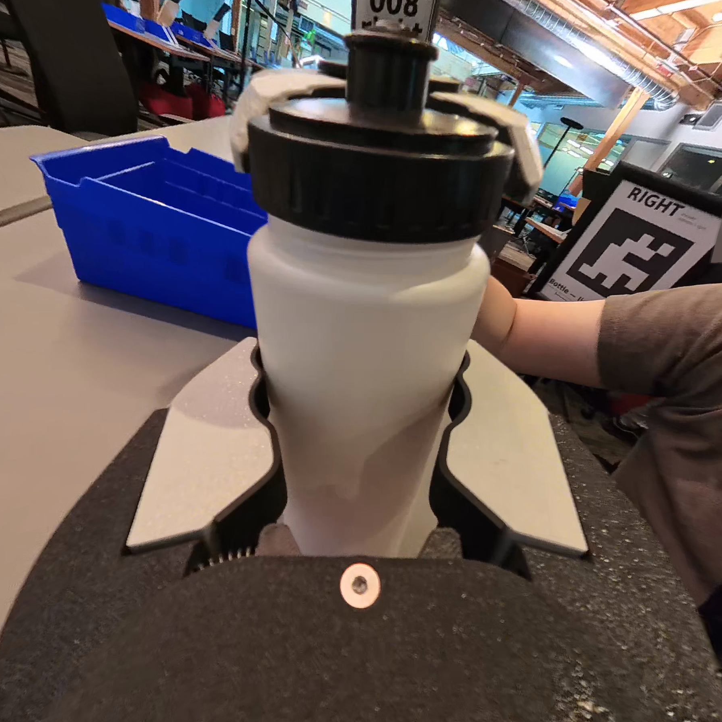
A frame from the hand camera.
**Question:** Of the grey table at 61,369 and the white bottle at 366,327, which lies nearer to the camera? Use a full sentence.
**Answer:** Of the grey table at 61,369 and the white bottle at 366,327, the camera is closer to the white bottle.

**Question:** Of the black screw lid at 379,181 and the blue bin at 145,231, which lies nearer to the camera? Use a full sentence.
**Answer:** Of the black screw lid at 379,181 and the blue bin at 145,231, the camera is closer to the black screw lid.

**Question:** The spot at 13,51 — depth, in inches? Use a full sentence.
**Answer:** The spot at 13,51 appears at a camera distance of 127.9 inches.

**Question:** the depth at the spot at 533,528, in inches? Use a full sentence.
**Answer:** Seen from the camera, the spot at 533,528 lies at a depth of 2.4 inches.

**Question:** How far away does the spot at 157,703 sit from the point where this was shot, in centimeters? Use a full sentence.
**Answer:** The spot at 157,703 lies at roughly 3.9 centimeters from the camera.

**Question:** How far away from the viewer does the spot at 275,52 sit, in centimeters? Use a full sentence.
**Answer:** The spot at 275,52 is at a depth of 492.6 centimeters.

